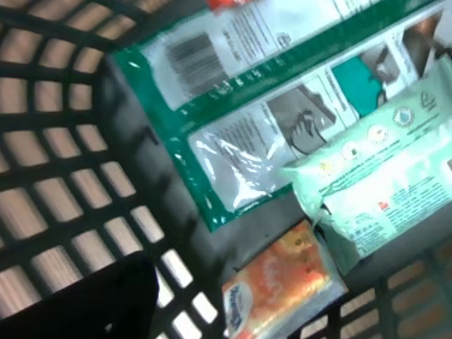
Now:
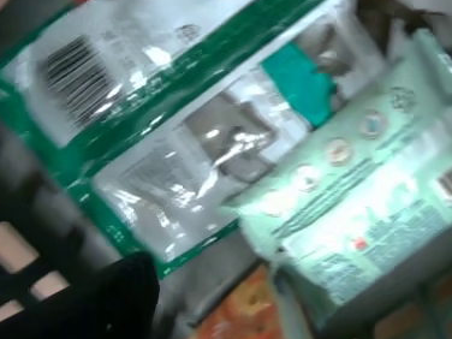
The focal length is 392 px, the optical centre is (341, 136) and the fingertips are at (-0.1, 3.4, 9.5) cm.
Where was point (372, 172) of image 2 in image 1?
[400, 151]
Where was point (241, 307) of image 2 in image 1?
[288, 247]
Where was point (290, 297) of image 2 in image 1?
[324, 245]
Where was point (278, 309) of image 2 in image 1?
[318, 249]
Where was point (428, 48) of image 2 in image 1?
[448, 70]
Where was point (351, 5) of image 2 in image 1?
[401, 37]
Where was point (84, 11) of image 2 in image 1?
[211, 15]
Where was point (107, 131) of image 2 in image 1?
[209, 102]
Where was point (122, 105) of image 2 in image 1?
[225, 85]
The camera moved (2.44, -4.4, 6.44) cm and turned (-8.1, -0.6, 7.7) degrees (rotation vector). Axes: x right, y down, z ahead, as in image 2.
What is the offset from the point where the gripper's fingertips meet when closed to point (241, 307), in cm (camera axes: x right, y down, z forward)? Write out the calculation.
Match in image 1: (288, 247)
Lens distortion: small
Without the rotation = (288, 247) rotated by (8.1, 0.6, -7.7) degrees = (305, 195)
Shift in y = 195 - 307 = -112 px
Pixels from centre = 195 - 136 = 59 px
Depth = (focal length * move down - pixels from centre * move ahead) / shift = (392 * (-4.4) - 59 * 6.44) / (-112) = (-1724.8 - 379.96) / (-112) = -2104.76 / (-112) = 18.8 cm
Right of the camera = (x - centre x) * depth / focal length = (241 - 341) * 18.8 / 392 = -4.8 cm
Down from the camera = (y - centre y) * depth / focal length = (307 - 136) * 18.8 / 392 = 8.2 cm
From the fingertips = (right, down, depth) - fingertips = (-4.8, 8.2, 18.8) - (-0.1, 3.4, 9.5) = (-4.7, 4.8, 9.3) cm
Between the fingers? no
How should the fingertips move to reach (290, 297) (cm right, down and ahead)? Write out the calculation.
Match in image 1: (324, 245)
Lens distortion: small
Without the rotation = (324, 245) rotated by (8.1, 0.6, -7.7) degrees = (339, 188)
Shift in y = 188 - 297 = -109 px
Pixels from centre = 188 - 136 = 52 px
Depth = (focal length * move down - pixels from centre * move ahead) / shift = (392 * (-4.4) - 52 * 6.44) / (-109) = (-1724.8 - 334.88) / (-109) = -2059.68 / (-109) = 18.9 cm
Right of the camera = (x - centre x) * depth / focal length = (290 - 341) * 18.9 / 392 = -2.5 cm
Down from the camera = (y - centre y) * depth / focal length = (297 - 136) * 18.9 / 392 = 7.8 cm
From the fingertips = (right, down, depth) - fingertips = (-2.5, 7.8, 18.9) - (-0.1, 3.4, 9.5) = (-2.4, 4.4, 9.4) cm
Between the fingers? no
